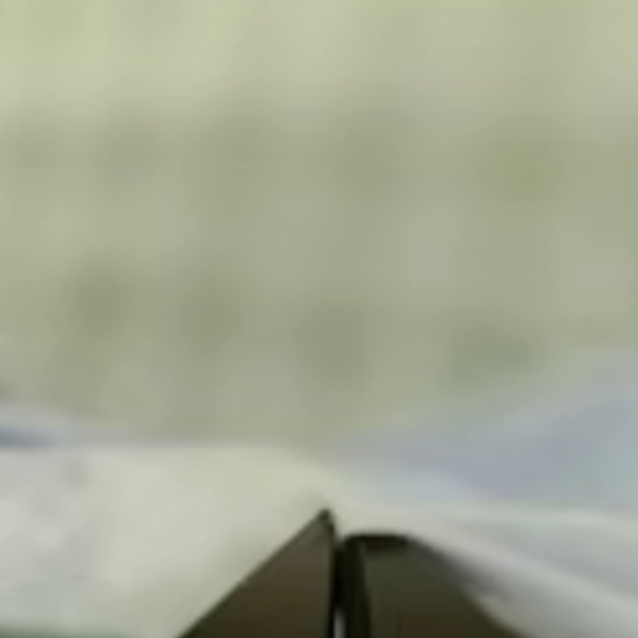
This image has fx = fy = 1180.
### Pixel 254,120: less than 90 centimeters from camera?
Yes

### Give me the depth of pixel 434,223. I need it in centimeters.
49.6 centimeters

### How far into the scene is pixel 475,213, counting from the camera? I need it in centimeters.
48.7 centimeters

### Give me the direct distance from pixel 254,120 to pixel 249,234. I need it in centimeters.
5.3 centimeters

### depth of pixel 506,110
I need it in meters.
0.489 meters

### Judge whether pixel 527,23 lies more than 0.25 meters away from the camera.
Yes

